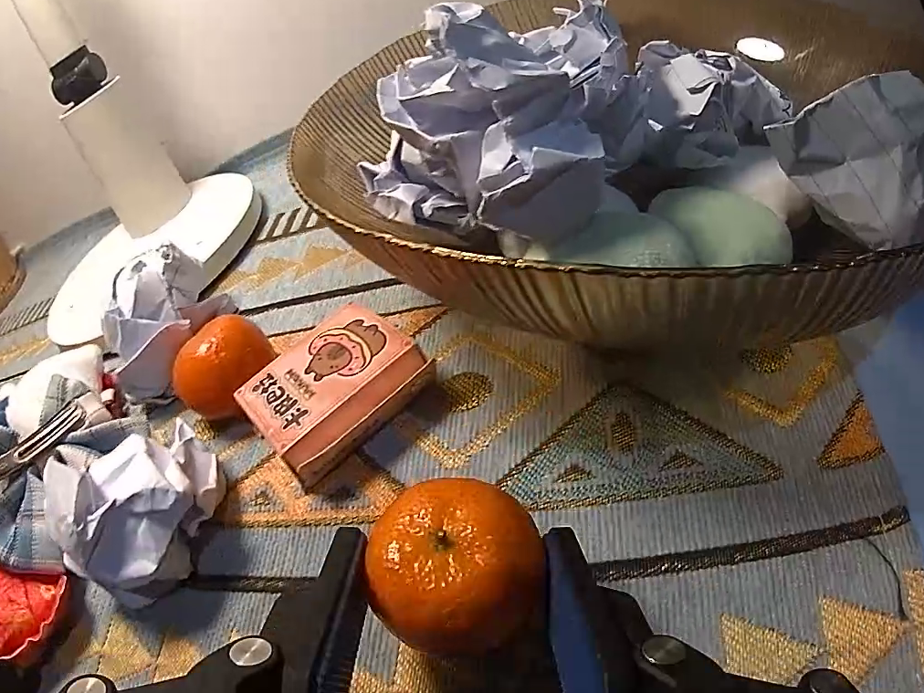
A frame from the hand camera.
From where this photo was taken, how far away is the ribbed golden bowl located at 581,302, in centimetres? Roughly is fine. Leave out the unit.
11
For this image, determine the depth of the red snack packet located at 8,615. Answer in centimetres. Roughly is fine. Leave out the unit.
14
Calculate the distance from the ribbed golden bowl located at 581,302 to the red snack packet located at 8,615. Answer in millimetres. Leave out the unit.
208
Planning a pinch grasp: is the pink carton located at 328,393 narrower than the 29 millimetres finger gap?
no
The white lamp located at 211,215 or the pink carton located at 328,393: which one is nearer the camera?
pink carton
